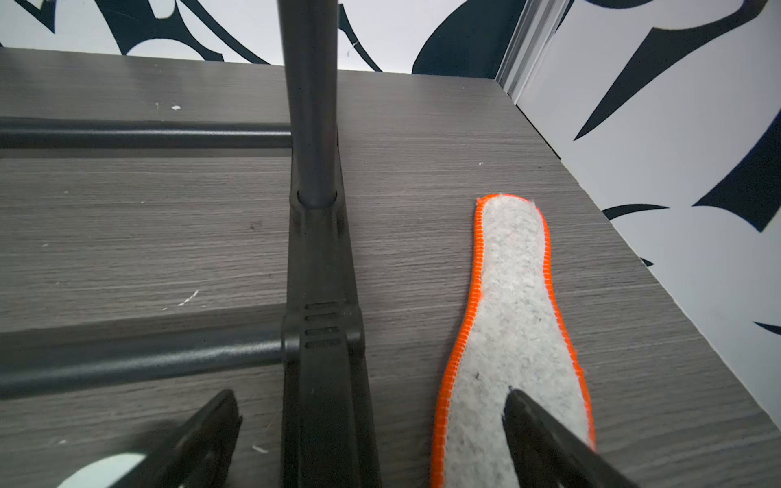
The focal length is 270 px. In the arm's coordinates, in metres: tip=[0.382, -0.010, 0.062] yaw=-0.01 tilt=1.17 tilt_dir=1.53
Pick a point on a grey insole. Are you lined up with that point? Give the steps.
Grey insole: pixel (511, 316)
Going straight down, the gripper lands at: (370, 428)
Offset right in the image ~ 0.085 m
Offset up in the image ~ 0.055 m
Image right, in the arm's axes = (cos(yaw), sin(yaw)) = (cos(-0.01), sin(-0.01)) = (1.000, -0.010)
Image up, in the arm's axes = (-sin(yaw), cos(yaw)) = (0.010, 1.000)
Move = offset right * image right + offset up * image up = 0.085 * (1.000, -0.010) + 0.055 * (0.010, 1.000) = (0.086, 0.054) m
Target = tip + move = (0.382, -0.010) + (0.086, 0.054) = (0.468, 0.044) m
Distance to move = sqrt(0.086**2 + 0.054**2) = 0.102 m
Lined up (within 0.02 m)? 0.102 >= 0.02, so no
